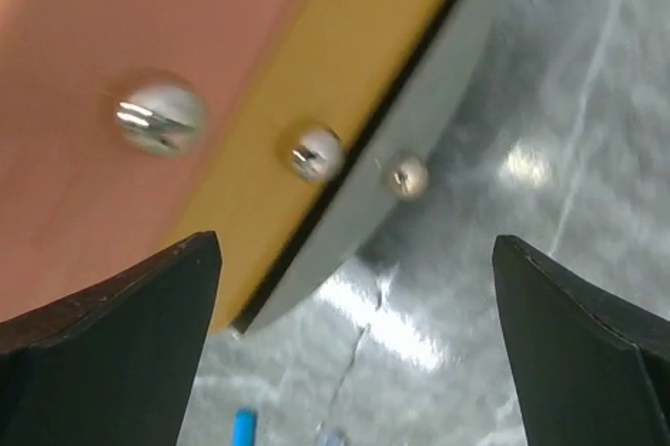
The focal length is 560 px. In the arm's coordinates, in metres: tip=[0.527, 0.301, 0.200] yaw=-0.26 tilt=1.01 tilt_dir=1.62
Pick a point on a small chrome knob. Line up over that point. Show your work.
Small chrome knob: pixel (160, 118)
Spot straight below the gripper: (507, 230)
Offset right in the image ≈ -0.045 m
Offset up in the image ≈ 0.033 m
Image right, in the arm's axes = (cos(yaw), sin(yaw)) = (cos(-0.26), sin(-0.26)) = (0.966, -0.257)
Image up, in the arm's axes = (-sin(yaw), cos(yaw)) = (0.257, 0.966)
Move = offset right × image right + offset up × image up = -0.045 × (0.966, -0.257) + 0.033 × (0.257, 0.966) = (-0.035, 0.043) m
New position = tip + move = (0.527, 0.301) + (-0.035, 0.043) = (0.492, 0.344) m
Distance to move = √((-0.035)² + 0.043²) = 0.055 m
Lined up to begin with (within 0.02 m)? 0.055 ≥ 0.02, so no
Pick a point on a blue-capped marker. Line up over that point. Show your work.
Blue-capped marker: pixel (245, 418)
Spot straight below the gripper: (507, 230)
Offset right in the image ≈ -0.174 m
Offset up in the image ≈ -0.129 m
Image right, in the arm's axes = (cos(yaw), sin(yaw)) = (cos(-0.26), sin(-0.26)) = (0.966, -0.257)
Image up, in the arm's axes = (-sin(yaw), cos(yaw)) = (0.257, 0.966)
Move = offset right × image right + offset up × image up = -0.174 × (0.966, -0.257) + (-0.129) × (0.257, 0.966) = (-0.201, -0.080) m
New position = tip + move = (0.527, 0.301) + (-0.201, -0.080) = (0.326, 0.221) m
Distance to move = √((-0.201)² + (-0.080)²) = 0.216 m
Lined up to begin with (within 0.02 m)? 0.216 ≥ 0.02, so no
